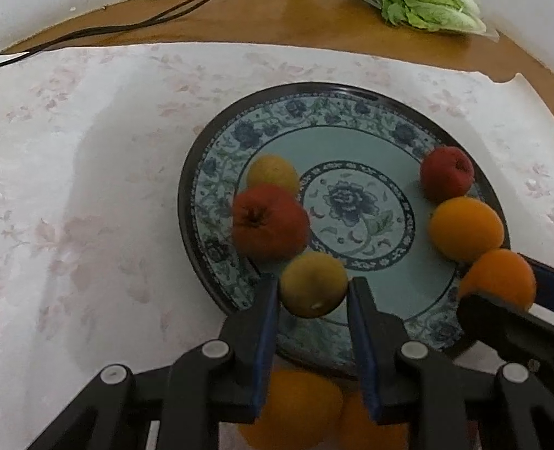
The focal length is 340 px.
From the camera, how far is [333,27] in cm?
30.5

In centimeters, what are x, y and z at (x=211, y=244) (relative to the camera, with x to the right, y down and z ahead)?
(-2.8, 0.8, 14.0)

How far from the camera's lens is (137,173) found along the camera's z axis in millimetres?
170

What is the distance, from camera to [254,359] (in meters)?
0.079

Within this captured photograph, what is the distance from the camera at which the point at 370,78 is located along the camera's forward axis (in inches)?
9.93

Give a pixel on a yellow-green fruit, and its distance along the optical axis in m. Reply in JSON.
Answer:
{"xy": [314, 284], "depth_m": 0.111}

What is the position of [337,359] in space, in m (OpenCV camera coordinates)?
(0.022, 0.051, 0.119)

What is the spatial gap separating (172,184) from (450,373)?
0.150 m

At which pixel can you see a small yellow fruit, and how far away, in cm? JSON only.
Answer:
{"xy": [272, 173], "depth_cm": 15.0}

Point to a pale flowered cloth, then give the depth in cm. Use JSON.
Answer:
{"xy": [22, 209], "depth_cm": 14.7}

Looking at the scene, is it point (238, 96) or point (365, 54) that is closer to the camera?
point (238, 96)

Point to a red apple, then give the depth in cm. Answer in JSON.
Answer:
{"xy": [269, 222], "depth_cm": 12.7}

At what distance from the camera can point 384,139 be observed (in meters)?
0.201

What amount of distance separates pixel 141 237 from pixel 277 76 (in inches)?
6.26

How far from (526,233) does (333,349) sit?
0.531 ft

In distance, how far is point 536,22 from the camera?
1.233 ft

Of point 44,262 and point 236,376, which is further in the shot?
point 44,262

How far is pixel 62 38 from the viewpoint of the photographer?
0.237 meters

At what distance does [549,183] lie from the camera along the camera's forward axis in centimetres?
21.0

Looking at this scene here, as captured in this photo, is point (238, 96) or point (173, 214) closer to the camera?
point (173, 214)

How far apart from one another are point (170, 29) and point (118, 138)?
15.6 centimetres

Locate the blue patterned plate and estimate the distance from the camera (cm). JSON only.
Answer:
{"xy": [324, 115], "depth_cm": 20.1}

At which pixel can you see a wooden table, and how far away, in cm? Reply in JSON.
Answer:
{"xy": [533, 66], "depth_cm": 38.8}
